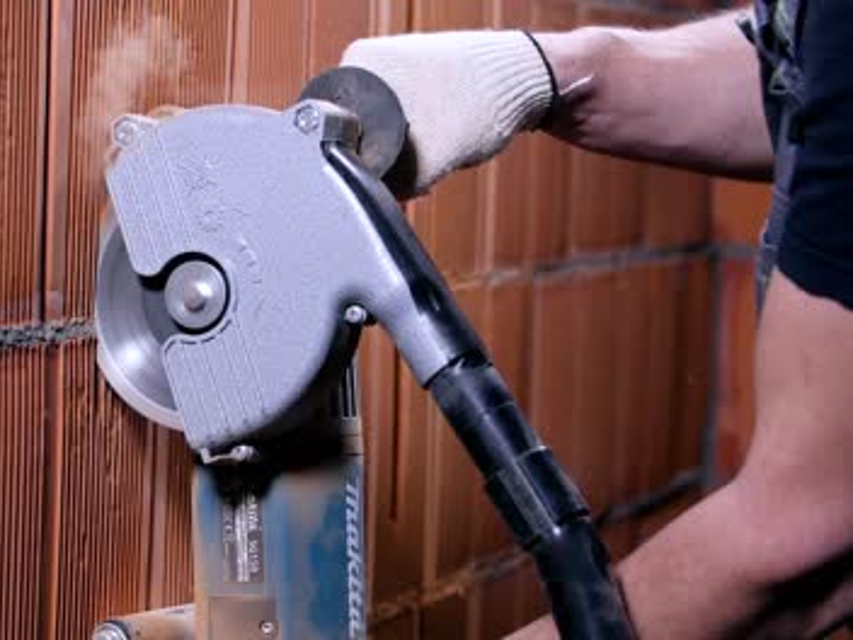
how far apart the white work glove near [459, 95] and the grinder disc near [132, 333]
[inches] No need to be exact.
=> 9in or so.
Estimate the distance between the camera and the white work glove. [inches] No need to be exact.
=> Looks like 43in.
